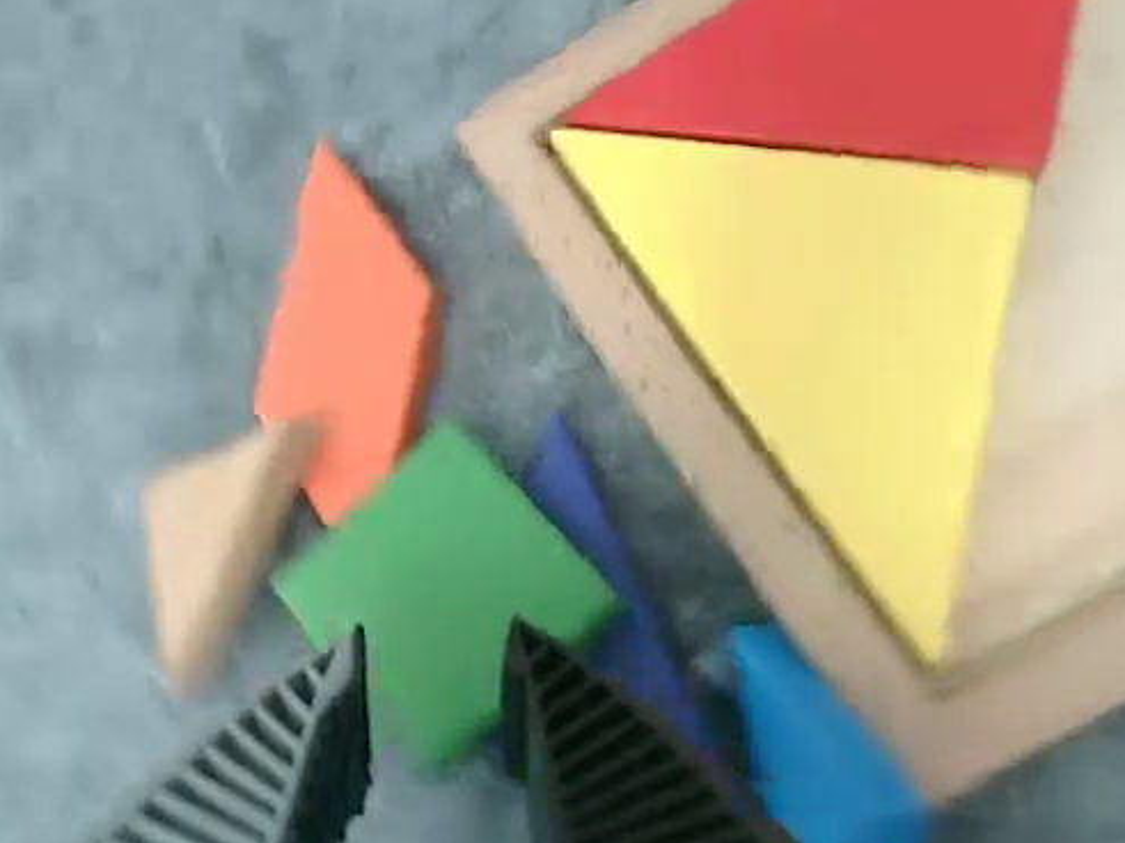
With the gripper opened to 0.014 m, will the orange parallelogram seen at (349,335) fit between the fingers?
Nope
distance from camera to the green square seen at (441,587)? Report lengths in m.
That's 0.138 m.
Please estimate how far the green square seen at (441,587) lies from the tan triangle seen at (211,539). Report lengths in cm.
Around 4.1 cm, point to point.
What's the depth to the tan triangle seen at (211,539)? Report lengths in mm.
Roughly 158 mm from the viewpoint.
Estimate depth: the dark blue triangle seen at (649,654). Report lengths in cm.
It's about 14.0 cm away.
